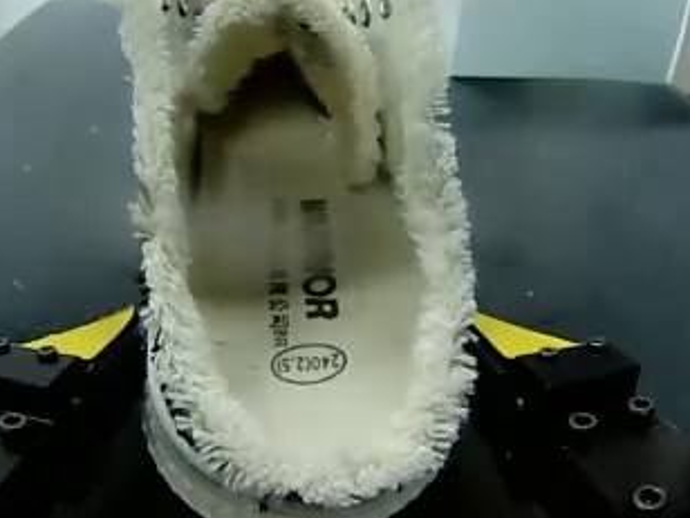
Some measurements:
Between the point at (467,449) and the point at (316,171), how much farther out is the latter, in centimetres?
4.0 cm
How far from the camera would you say the cream insole near (308,294) is, in centimetres?
12.8 cm
What distance is there between the point at (677,70) and the cream insole near (308,294), in centimetres?
224.2 cm
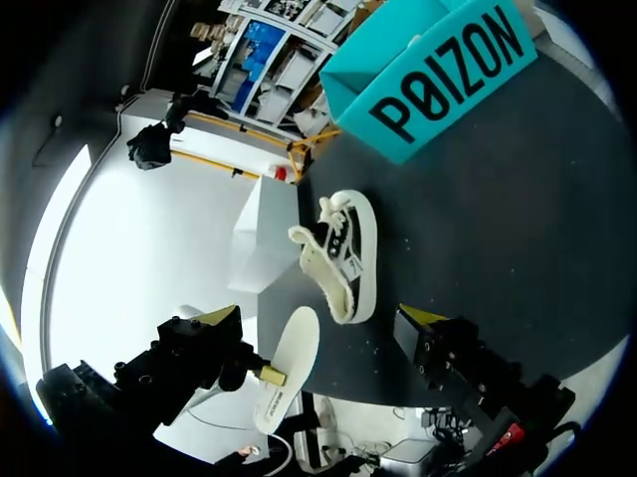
How far from the camera would you say the insole near (289,368) is, in centimetres?
28.1 cm
What distance is there between the shoe near (345,253) and the insole near (289,368), in centimetres?
21.0 cm
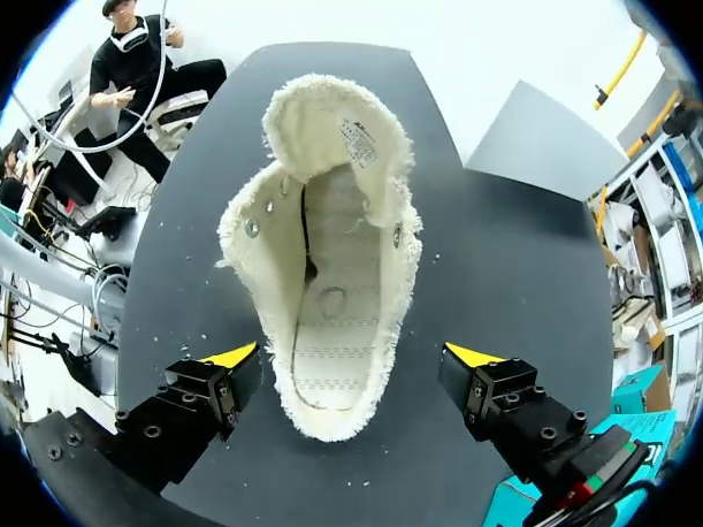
How far from the camera would you say the point at (196,366) is, in centimetres?
7.1 cm
What distance is there between the shoe near (336,256) and the point at (375,262), in centimetres?
3.3 cm
